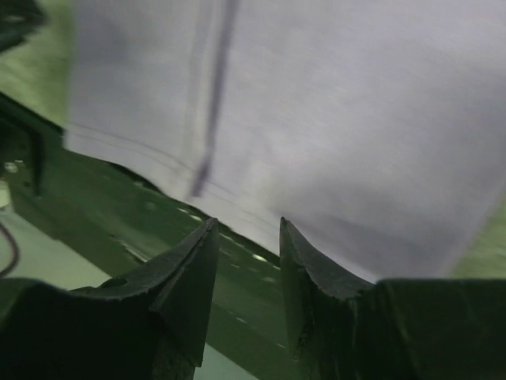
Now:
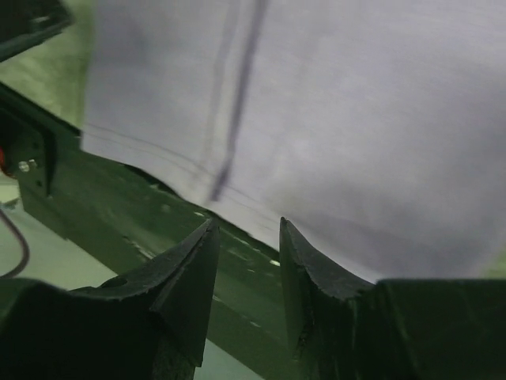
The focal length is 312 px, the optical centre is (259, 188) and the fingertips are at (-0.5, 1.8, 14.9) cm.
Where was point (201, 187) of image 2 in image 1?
[182, 183]
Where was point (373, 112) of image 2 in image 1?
[346, 103]
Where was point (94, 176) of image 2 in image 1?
[80, 175]
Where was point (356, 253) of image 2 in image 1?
[337, 246]
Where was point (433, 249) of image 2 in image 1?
[411, 242]
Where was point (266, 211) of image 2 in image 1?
[246, 205]
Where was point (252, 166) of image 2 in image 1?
[231, 161]
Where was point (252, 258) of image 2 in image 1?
[236, 253]
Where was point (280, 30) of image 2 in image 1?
[252, 24]
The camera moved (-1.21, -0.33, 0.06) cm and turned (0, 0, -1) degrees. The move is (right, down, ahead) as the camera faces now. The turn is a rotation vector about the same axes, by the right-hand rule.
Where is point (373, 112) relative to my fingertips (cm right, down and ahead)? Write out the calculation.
Match in image 1: (346, 103)
Lens distortion: small
With the camera's turn undone = (346, 103) rotated by (0, 0, 1) degrees = (347, 105)
Disparity in x = 347 - 373 = -26 px
Pixels from centre = 347 - 259 = 88 px
Depth = (focal length * move right - pixels from centre * move ahead) / disparity = (312 * (-1.21) - 88 * 0.06) / (-26) = (-377.52 - 5.28) / (-26) = -382.8 / (-26) = 14.7 cm
Right of the camera = (x - centre x) * depth / focal length = (373 - 259) * 14.7 / 312 = 5.4 cm
Down from the camera = (y - centre y) * depth / focal length = (112 - 188) * 14.7 / 312 = -3.6 cm
Offset = (right, down, depth) - fingertips = (5.4, -3.6, 14.7) - (-0.5, 1.8, 14.9) = (5.9, -5.4, -0.2) cm
Between the fingers? no
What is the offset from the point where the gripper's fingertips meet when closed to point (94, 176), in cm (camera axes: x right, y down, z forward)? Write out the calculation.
Match in image 1: (80, 175)
Lens distortion: small
With the camera's turn undone = (80, 175) rotated by (0, 0, 1) degrees = (80, 172)
Disparity in x = 80 - 94 = -14 px
Pixels from centre = 80 - 259 = -179 px
Depth = (focal length * move right - pixels from centre * move ahead) / disparity = (312 * (-1.21) - (-179) * 0.06) / (-14) = (-377.52 - (-10.74)) / (-14) = -366.78 / (-14) = 26.2 cm
Right of the camera = (x - centre x) * depth / focal length = (94 - 259) * 26.2 / 312 = -13.9 cm
Down from the camera = (y - centre y) * depth / focal length = (176 - 188) * 26.2 / 312 = -1.0 cm
Offset = (right, down, depth) - fingertips = (-13.9, -1.0, 26.2) - (-0.5, 1.8, 14.9) = (-13.4, -2.8, 11.3) cm
Between the fingers? no
